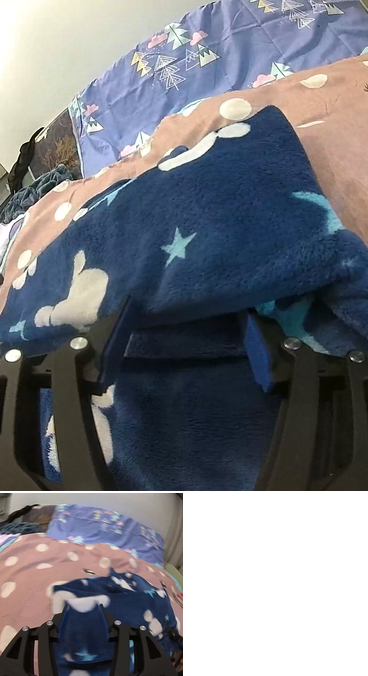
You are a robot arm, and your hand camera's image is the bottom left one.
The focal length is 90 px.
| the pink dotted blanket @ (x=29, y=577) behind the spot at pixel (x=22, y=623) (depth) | 5 inches |
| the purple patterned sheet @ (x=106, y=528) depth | 29 inches |
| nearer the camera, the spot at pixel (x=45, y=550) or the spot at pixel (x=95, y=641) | the spot at pixel (x=95, y=641) |
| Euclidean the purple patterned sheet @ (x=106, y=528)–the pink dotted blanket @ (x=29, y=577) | 33 inches |
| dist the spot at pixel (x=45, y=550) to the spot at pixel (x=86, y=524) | 22 inches |
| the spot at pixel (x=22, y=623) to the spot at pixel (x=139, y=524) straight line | 50 inches |
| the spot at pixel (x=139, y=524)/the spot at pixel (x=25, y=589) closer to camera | the spot at pixel (x=25, y=589) |
